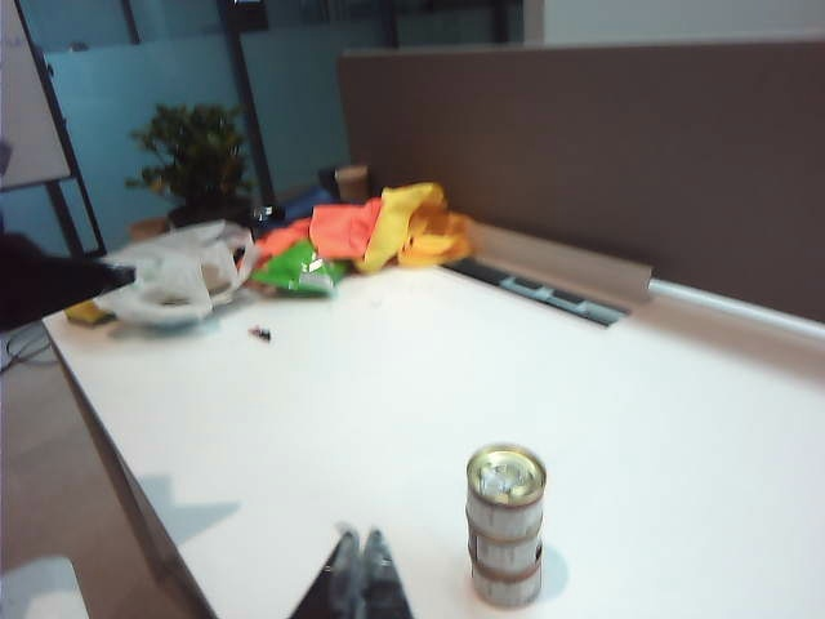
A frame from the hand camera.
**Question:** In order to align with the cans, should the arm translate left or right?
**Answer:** right

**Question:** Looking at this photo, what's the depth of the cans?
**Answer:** about 0.388m

